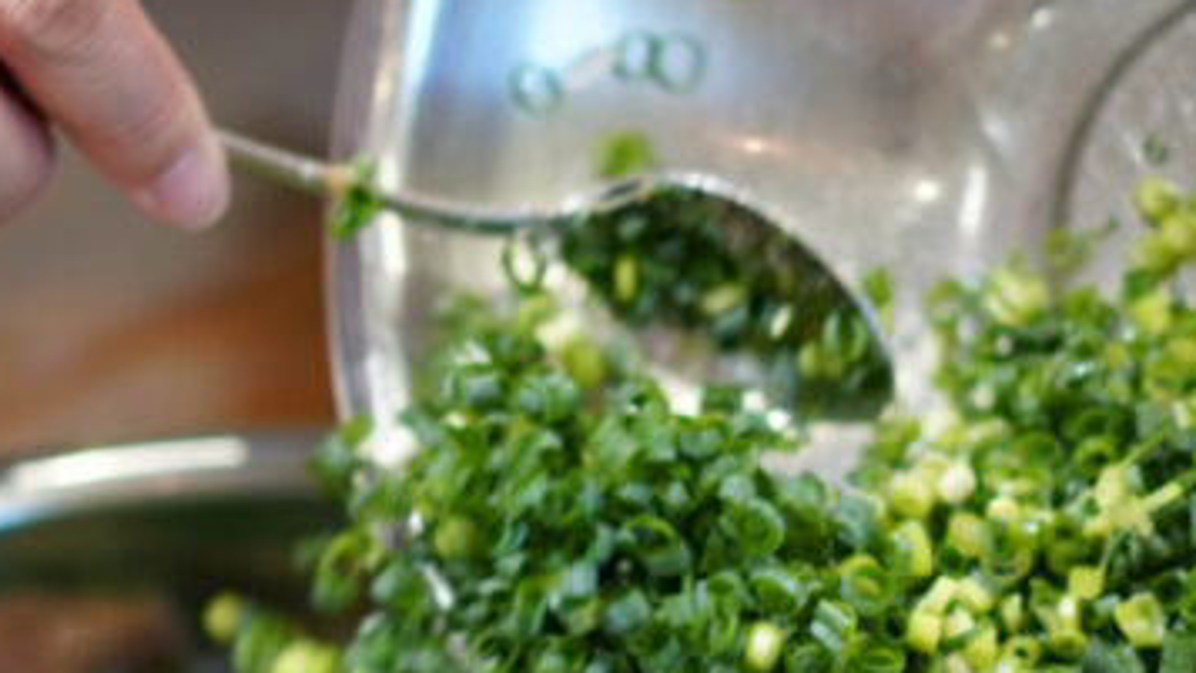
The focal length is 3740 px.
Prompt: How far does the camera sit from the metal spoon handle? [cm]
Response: Around 56.0 centimetres.

